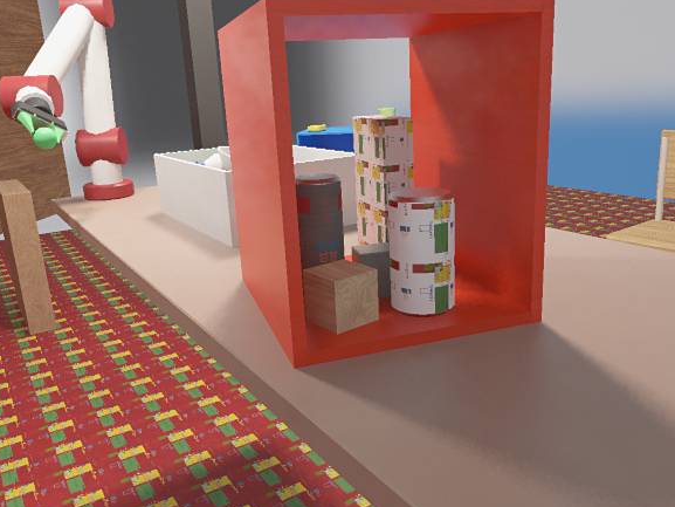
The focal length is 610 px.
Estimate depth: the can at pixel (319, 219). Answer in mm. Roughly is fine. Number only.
650
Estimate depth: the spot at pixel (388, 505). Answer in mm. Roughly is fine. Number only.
389
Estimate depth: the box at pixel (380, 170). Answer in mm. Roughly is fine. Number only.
701
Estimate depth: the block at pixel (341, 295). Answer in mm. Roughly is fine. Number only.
578
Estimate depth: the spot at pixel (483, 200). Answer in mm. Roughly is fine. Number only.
673
